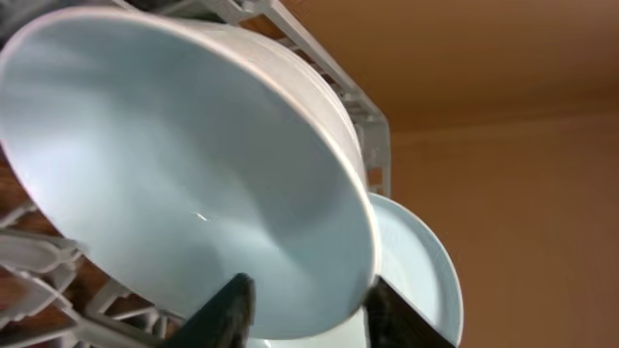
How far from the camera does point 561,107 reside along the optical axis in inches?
20.57

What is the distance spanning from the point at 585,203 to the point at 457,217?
19.0cm

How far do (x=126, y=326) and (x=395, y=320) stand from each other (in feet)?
0.65

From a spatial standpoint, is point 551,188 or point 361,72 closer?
point 361,72

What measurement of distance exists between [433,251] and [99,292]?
0.24 m

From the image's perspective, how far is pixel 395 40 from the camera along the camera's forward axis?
0.37 metres

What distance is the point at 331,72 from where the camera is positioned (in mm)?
313

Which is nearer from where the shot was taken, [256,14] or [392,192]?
[256,14]

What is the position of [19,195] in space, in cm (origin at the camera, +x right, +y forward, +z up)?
(-14.7, 15.9, -1.1)

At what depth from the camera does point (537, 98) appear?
0.50 metres

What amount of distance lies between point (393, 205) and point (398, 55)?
0.761ft

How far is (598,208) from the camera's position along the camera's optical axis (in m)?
0.49

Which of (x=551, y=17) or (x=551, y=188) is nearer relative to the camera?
(x=551, y=17)

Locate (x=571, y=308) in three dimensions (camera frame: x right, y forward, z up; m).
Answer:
(0.410, 0.481, -0.210)

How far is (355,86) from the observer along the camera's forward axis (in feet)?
1.19

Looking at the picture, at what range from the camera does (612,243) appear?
0.48m

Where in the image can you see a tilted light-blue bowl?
[184,165]

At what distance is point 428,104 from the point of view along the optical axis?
1.773 feet
